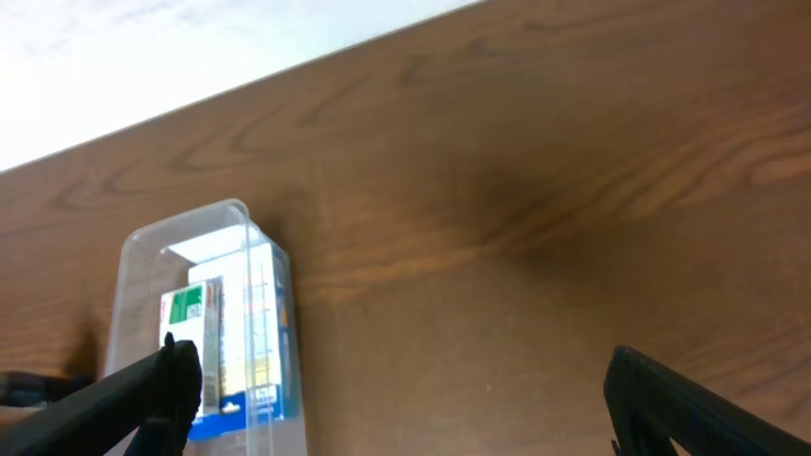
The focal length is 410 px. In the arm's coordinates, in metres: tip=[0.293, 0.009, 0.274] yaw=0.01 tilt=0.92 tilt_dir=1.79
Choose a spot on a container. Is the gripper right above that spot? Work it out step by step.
Container: at (204, 245)
Where the gripper would land: (494, 414)
Offset right in the image ~ -0.275 m
Offset up in the image ~ 0.160 m
Image right, in the arm's axes = (cos(yaw), sin(yaw)) = (cos(0.01), sin(0.01)) = (1.000, 0.010)
Image up, in the arm's axes = (-sin(yaw), cos(yaw)) = (-0.010, 1.000)
Move = offset right * image right + offset up * image up = -0.275 * (1.000, 0.010) + 0.160 * (-0.010, 1.000) = (-0.277, 0.157) m
Target = tip + move = (0.293, 0.009) + (-0.277, 0.157) = (0.016, 0.166) m
Distance to move = sqrt((-0.277)**2 + 0.157**2) = 0.318 m
Lined up (within 0.02 m)? 0.318 >= 0.02, so no
